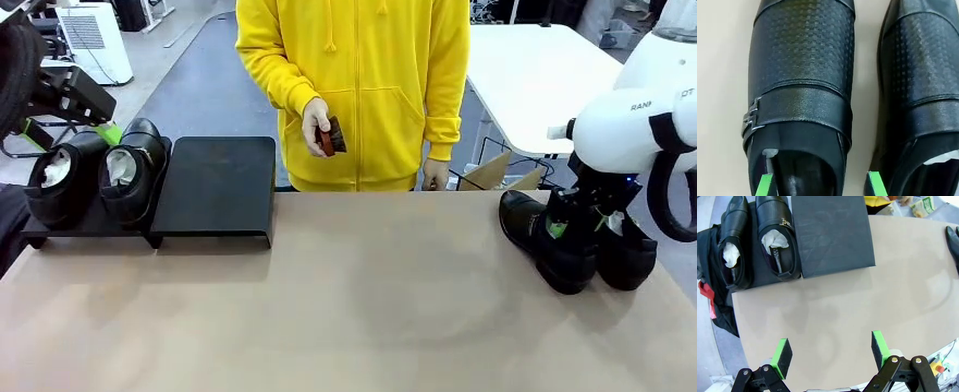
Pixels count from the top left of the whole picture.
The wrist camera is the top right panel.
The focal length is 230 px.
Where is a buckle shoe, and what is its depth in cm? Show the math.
Location: (799, 56)
Edge pixels: (748, 107), (851, 110)
Span in the image = sqrt((851 - 748)^2 + (110 - 107)^2) = 103 px
Physical span: about 6.9 cm
Distance = focal length * physical span / span in the image = 230 * 6.9 / 103 = 15.4 cm
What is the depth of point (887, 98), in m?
0.187
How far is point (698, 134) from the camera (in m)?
0.224
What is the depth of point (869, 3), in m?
0.196
